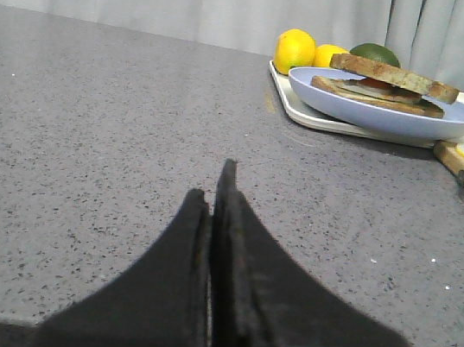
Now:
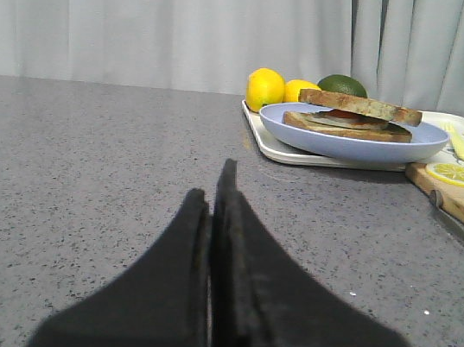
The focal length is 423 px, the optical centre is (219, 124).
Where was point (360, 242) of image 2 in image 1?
[383, 212]
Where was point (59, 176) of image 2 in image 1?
[84, 114]
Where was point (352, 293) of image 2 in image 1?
[373, 260]
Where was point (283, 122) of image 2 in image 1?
[312, 85]
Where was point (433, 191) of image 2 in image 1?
[461, 171]
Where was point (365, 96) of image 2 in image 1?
[399, 67]
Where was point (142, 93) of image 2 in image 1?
[168, 43]
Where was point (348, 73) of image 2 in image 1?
[383, 44]
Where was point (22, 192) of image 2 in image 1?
[48, 125]
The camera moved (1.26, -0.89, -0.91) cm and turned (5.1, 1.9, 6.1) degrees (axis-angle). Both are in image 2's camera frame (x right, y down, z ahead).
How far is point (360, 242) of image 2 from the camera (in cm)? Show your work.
Same point in image 1: (383, 212)
Lens distortion: small
Corrected for the turn = (383, 212) rotated by (-5.1, -1.9, -6.1) degrees = (381, 233)
Shift in x = 381 - 360 = 21 px
Pixels from centre = 381 - 219 = 162 px
Depth = (focal length × move right - pixels from centre × move ahead) / shift = (423 × 1.26 - 162 × (-0.91)) / 21 = (532.98 - (-147.42)) / 21 = 680.4 / 21 = 32.4 cm
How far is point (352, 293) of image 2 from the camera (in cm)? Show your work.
Same point in image 1: (373, 260)
Lens distortion: small
Corrected for the turn = (373, 260) rotated by (-5.1, -1.9, -6.1) degrees = (378, 284)
Shift in x = 378 - 352 = 26 px
Pixels from centre = 378 - 219 = 159 px
Depth = (focal length × move right - pixels from centre × move ahead) / shift = (423 × 1.26 - 159 × (-0.91)) / 26 = (532.98 - (-144.69)) / 26 = 677.67 / 26 = 26.1 cm
